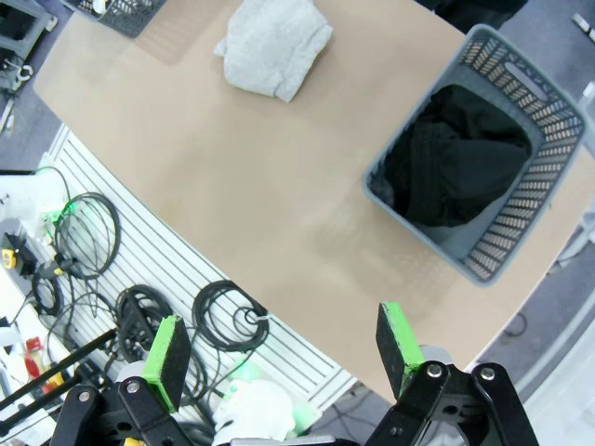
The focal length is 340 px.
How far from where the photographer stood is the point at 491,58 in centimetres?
40.3

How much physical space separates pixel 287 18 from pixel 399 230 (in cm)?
38.7

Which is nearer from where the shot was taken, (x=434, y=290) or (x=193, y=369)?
(x=434, y=290)

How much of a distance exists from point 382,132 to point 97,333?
896 millimetres

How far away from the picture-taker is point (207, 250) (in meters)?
0.58

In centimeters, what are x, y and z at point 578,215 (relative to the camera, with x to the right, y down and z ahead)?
(50.5, -3.0, 45.7)

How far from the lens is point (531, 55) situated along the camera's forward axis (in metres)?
1.17

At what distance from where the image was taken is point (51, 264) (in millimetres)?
752

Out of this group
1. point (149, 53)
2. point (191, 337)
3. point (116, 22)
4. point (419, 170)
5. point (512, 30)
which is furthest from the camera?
point (512, 30)

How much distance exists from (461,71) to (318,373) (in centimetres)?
67.7

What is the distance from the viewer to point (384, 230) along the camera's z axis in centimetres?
52.7

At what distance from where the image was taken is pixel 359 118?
1.692 ft

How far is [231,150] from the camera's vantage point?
0.56m

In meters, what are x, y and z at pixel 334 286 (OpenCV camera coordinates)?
(0.060, 0.091, 0.551)

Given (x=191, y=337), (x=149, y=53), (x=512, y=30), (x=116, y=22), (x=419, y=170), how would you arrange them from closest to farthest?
1. (x=419, y=170)
2. (x=116, y=22)
3. (x=149, y=53)
4. (x=191, y=337)
5. (x=512, y=30)

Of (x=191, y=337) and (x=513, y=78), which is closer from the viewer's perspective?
(x=513, y=78)

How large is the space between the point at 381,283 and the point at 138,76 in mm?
603

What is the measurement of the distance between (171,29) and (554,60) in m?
1.67

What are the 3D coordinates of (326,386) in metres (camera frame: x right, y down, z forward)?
(0.067, 0.356, 0.724)

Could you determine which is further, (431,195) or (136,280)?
(136,280)

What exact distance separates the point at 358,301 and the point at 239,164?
0.992 ft

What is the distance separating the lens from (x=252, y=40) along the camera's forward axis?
18.96 inches

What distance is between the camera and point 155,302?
76.7 cm
